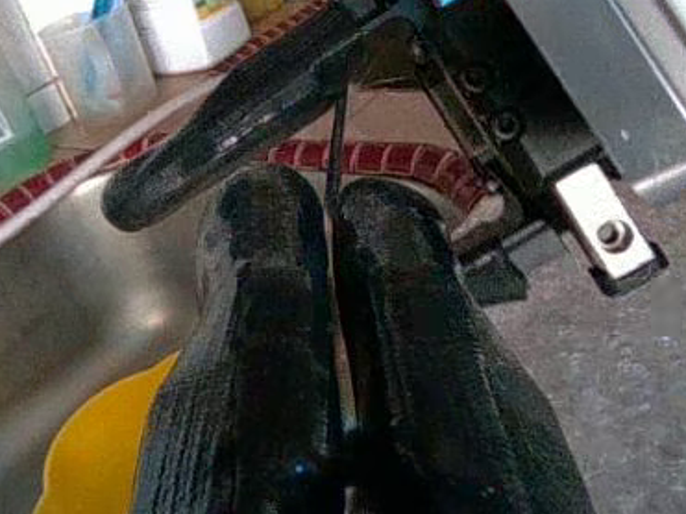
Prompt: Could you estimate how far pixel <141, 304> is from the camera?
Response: Approximately 0.546 m

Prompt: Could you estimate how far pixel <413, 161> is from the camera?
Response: Approximately 0.392 m

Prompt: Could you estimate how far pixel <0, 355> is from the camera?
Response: Approximately 0.481 m

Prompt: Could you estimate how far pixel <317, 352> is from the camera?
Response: Approximately 0.066 m

